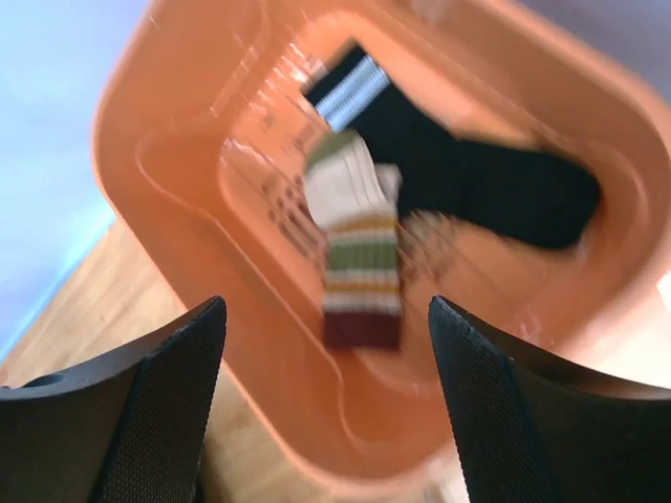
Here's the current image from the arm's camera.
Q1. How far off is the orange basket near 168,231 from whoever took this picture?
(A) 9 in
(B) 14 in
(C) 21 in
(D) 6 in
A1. B

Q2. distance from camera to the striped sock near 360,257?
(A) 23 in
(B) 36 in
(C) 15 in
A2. C

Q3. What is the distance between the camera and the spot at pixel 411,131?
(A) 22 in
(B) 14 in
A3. B

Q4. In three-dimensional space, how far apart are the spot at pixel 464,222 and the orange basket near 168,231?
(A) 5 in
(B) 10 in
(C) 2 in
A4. B

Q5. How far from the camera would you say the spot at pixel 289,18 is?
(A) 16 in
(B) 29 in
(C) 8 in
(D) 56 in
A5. A

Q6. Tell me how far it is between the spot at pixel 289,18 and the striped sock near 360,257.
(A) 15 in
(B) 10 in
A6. B

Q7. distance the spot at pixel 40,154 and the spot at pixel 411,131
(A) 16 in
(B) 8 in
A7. A

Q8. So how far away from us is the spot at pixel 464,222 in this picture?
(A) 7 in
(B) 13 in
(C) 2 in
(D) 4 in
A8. B

